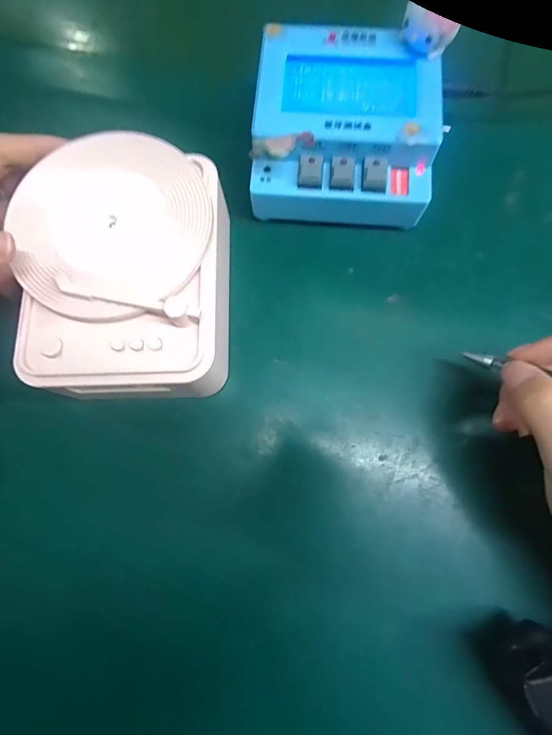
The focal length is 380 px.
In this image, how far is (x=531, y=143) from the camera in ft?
0.799

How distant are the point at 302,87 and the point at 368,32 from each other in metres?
0.050

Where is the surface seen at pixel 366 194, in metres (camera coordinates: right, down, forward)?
(0.050, -0.096, 0.210)

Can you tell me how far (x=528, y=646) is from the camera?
0.158 meters

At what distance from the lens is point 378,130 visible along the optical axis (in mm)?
197

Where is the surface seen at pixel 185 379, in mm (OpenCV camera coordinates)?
(-42, 5, 175)

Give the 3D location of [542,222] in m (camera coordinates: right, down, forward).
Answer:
(0.166, -0.090, 0.234)

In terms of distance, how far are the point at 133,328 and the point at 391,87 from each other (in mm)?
190

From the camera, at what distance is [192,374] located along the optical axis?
0.175 meters

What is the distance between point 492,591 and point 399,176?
0.229 metres

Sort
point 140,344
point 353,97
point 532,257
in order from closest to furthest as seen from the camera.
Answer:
point 140,344 < point 353,97 < point 532,257

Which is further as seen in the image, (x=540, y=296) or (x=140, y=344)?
(x=540, y=296)

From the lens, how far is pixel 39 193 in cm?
19.2

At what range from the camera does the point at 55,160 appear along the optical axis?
19.4 cm

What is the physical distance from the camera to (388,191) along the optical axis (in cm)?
20.9

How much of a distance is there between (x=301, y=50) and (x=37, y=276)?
0.190 m

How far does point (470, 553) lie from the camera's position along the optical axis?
0.687 feet

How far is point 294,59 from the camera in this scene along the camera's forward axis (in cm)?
21.1

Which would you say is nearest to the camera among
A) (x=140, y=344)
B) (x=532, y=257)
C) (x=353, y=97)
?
(x=140, y=344)

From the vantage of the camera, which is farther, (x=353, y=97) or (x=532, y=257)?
(x=532, y=257)

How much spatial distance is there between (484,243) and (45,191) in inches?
9.84

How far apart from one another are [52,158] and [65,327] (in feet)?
0.300

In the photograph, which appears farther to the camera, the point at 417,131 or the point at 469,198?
the point at 469,198
